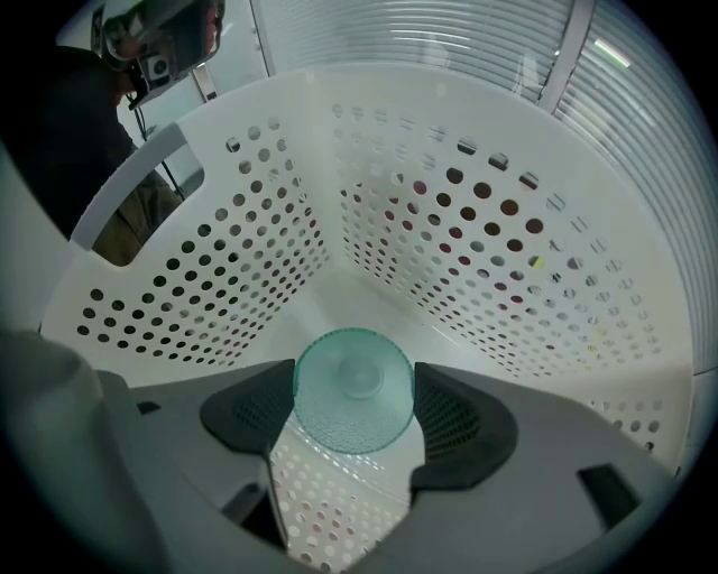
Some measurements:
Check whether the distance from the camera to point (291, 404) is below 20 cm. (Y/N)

Y.

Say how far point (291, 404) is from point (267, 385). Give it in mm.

22 mm.

